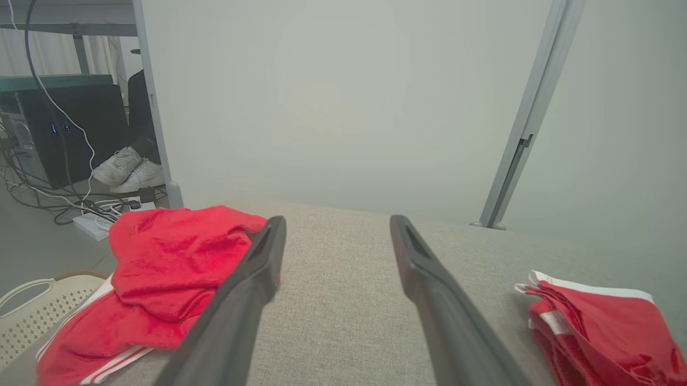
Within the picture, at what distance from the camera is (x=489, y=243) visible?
1.372ft

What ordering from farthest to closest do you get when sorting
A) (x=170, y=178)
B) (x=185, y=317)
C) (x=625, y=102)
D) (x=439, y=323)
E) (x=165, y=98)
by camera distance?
(x=170, y=178), (x=165, y=98), (x=625, y=102), (x=185, y=317), (x=439, y=323)

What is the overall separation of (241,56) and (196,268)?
613mm

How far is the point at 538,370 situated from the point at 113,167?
1.565 metres

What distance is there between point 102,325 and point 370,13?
708 millimetres

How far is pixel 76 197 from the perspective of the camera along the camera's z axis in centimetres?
119.2

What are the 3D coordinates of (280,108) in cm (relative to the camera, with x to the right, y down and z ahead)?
(-17.0, -26.2, 70.6)

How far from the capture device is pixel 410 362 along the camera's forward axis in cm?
22.3

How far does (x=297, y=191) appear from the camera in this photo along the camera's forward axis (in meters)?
0.808

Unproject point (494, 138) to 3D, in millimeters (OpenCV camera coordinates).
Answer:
(386, -171, 669)

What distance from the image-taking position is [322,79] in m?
0.663

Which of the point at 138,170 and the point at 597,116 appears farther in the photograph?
the point at 138,170

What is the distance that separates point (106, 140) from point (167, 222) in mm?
1504

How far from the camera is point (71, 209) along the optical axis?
1.106 metres

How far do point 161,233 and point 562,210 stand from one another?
93.3 centimetres

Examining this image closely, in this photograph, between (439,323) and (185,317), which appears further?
(185,317)

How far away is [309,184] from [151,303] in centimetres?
59.2

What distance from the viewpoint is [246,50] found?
0.654 m

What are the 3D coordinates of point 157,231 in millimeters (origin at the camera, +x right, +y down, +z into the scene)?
(-196, 27, 272)

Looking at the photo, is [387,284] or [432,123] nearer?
[387,284]

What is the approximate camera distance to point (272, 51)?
0.649 meters

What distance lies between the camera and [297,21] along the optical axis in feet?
2.011

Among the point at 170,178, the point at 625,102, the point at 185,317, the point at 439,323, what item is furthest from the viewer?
the point at 170,178
